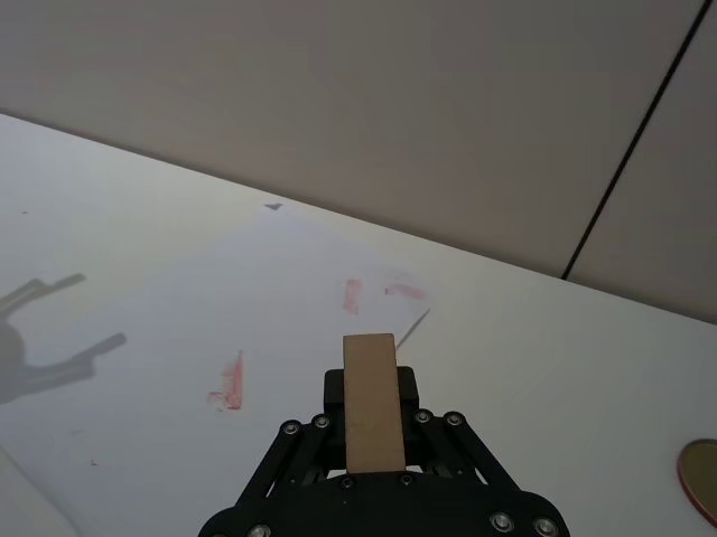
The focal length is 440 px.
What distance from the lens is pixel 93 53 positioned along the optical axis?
0.51 m

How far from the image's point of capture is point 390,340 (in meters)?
0.15

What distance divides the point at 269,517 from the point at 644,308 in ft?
1.39

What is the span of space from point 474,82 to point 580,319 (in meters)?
0.23

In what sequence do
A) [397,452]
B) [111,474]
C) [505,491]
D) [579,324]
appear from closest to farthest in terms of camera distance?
[505,491]
[397,452]
[111,474]
[579,324]

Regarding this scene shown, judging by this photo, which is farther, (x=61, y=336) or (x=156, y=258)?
(x=156, y=258)

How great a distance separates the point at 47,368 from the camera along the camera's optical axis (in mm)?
316

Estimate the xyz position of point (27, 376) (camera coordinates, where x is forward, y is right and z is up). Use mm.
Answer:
(311, -238, -77)

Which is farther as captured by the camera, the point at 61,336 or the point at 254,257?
the point at 254,257

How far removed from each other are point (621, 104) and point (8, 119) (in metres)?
0.68

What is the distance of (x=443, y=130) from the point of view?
0.42 m

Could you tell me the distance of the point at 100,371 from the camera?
31.6 centimetres

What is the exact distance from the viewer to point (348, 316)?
1.214ft

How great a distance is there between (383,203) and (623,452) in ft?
1.02

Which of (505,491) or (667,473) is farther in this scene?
(667,473)

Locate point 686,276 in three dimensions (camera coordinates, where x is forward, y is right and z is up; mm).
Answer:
(408, 305, -8)

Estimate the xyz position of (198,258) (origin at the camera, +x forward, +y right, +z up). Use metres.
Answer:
(0.401, -0.148, 0.009)

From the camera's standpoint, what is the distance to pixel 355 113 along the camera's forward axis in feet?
1.44

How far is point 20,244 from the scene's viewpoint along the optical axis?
39.6cm

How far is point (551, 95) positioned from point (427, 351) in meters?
0.24

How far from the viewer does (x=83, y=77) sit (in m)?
0.53

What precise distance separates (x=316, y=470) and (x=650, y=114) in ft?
1.24

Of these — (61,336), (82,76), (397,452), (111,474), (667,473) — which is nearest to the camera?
(397,452)
